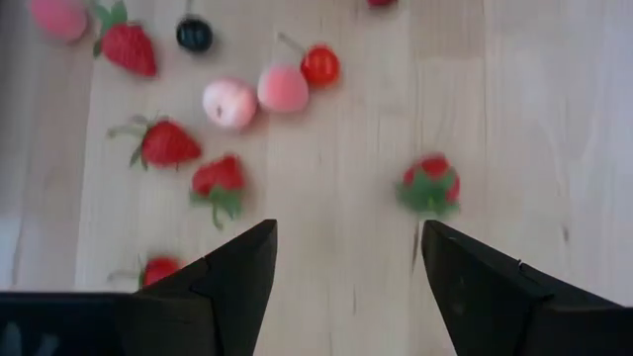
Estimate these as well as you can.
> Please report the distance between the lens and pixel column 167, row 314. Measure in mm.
47
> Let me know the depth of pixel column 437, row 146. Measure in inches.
8.0
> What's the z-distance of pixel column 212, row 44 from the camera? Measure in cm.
23.0
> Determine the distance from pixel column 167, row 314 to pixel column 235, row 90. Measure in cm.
17.0
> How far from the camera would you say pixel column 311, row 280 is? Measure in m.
0.207
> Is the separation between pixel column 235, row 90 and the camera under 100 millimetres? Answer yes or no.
no
